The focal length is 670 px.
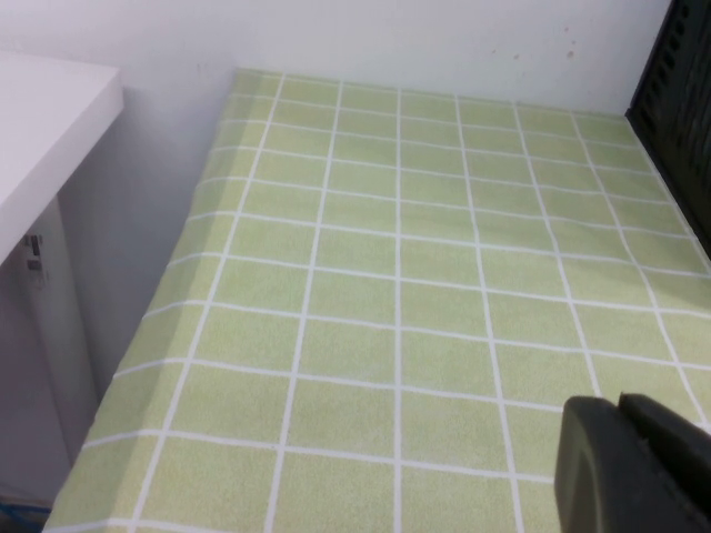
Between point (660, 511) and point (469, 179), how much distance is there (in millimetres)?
419

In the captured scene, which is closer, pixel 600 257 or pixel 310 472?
pixel 310 472

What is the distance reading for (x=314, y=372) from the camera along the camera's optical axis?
320 mm

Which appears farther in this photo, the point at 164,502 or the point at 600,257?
the point at 600,257

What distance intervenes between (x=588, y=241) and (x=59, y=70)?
0.441 m

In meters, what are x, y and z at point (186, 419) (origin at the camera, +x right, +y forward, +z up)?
(-0.073, 0.289, -0.063)

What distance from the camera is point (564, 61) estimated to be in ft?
1.908

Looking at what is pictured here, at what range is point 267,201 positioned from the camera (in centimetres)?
43.0

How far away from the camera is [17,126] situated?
48.9cm

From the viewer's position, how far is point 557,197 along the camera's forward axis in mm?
481

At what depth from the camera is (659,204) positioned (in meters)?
0.491

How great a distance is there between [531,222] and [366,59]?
228 mm

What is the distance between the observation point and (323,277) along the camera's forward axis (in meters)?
0.378

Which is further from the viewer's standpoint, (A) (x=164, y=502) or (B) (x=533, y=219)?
(B) (x=533, y=219)

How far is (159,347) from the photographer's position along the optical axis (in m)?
0.322

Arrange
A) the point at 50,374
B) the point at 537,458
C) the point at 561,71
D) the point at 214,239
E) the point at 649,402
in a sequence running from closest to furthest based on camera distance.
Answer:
the point at 649,402, the point at 537,458, the point at 214,239, the point at 561,71, the point at 50,374

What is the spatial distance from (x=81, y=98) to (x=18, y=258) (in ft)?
0.588

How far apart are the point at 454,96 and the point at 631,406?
522 millimetres

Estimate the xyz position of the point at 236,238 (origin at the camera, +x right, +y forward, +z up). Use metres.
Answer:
(-0.072, 0.396, 0.020)

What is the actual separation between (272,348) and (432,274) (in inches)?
4.41

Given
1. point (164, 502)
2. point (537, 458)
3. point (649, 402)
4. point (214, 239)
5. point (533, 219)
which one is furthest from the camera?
point (533, 219)

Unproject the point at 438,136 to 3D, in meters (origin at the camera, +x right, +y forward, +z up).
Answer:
(0.063, 0.532, 0.108)

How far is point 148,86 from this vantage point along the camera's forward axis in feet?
1.968
